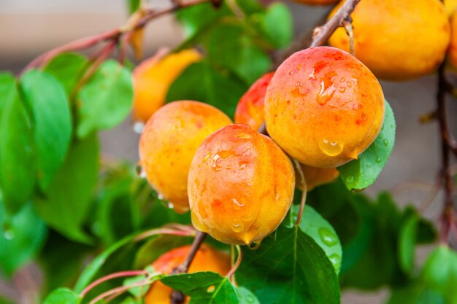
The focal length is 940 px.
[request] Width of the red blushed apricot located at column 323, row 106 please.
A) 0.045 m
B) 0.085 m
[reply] A) 0.045 m
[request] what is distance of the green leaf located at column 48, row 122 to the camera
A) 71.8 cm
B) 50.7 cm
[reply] B) 50.7 cm
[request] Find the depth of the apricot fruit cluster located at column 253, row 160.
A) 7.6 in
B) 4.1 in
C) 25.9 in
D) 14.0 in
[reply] D) 14.0 in
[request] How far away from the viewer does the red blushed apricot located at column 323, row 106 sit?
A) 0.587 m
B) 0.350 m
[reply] B) 0.350 m
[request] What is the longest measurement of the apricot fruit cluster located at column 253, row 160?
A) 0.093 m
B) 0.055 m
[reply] A) 0.093 m
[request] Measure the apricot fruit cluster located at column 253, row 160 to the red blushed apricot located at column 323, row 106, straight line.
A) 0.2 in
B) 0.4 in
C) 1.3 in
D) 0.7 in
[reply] C) 1.3 in
